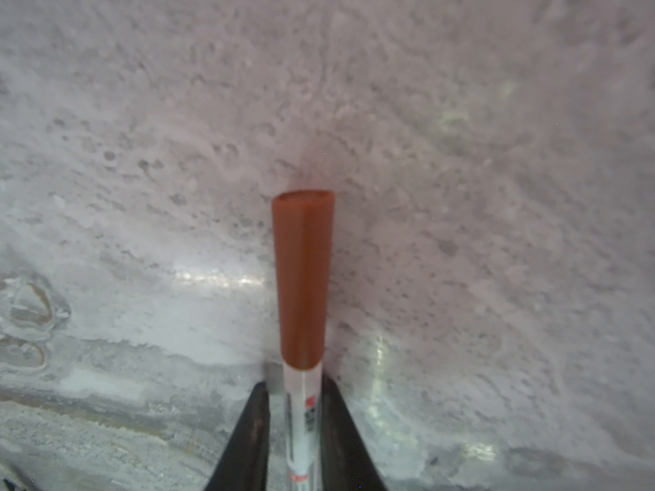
**Is the separation between the brown cap at pixel (304, 334) and the tool tip below 0.8 inches? (Y/N)**
N

